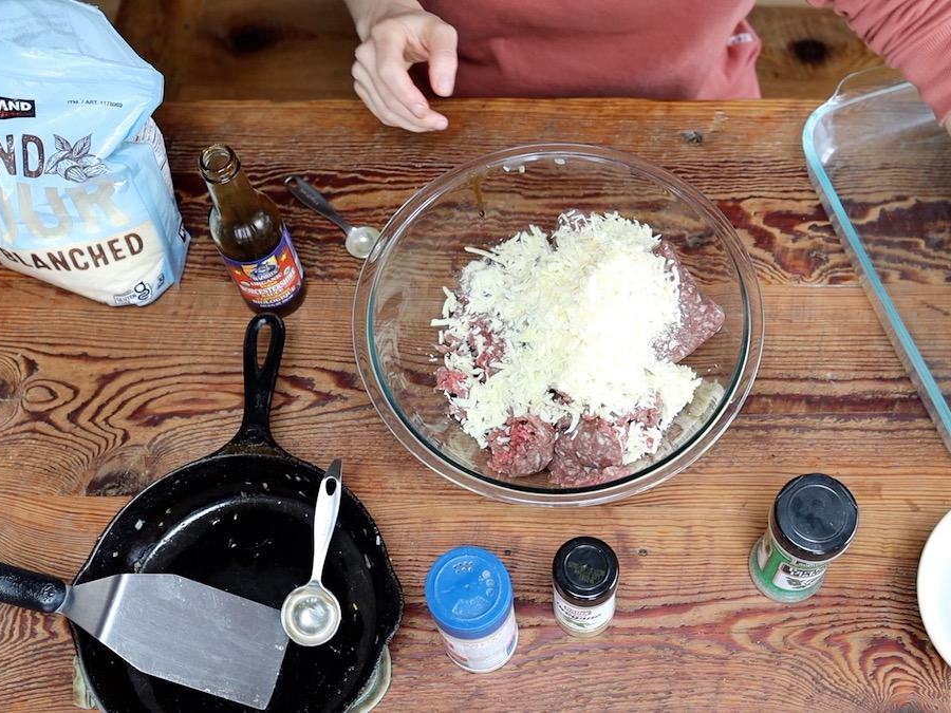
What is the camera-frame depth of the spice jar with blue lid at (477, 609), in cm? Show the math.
Edges: (471, 546), (471, 672)
Actual size parallel to the image plane ≈ 12.3 cm
Size in pixels = 672 - 546 = 126 px
Focal length ≈ 880 px
Depth = focal length · actual size / size in pixels = 880 · 12.3 / 126 = 85.9 cm
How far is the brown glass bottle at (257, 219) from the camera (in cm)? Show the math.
Edges: (208, 146), (290, 310)
Actual size parallel to the image plane ≈ 22.3 cm
Size in pixels = √((290 - 208)² + (310 - 146)²) = 183 px
Depth = focal length · actual size / size in pixels = 880 · 22.3 / 183 = 107.2 cm
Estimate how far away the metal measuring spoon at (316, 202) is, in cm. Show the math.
Edges: (284, 181), (375, 245)
Actual size parallel to the image plane ≈ 15.3 cm
Size in pixels = √((375 - 284)² + (245 - 181)²) = 111 px
Depth = focal length · actual size / size in pixels = 880 · 15.3 / 111 = 121.3 cm
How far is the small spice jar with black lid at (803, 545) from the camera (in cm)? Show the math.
Edges: (835, 478), (775, 601)
Actual size parallel to the image plane ≈ 13.5 cm
Size in pixels = √((835 - 775)² + (601 - 478)²) = 137 px
Depth = focal length · actual size / size in pixels = 880 · 13.5 / 137 = 86.7 cm
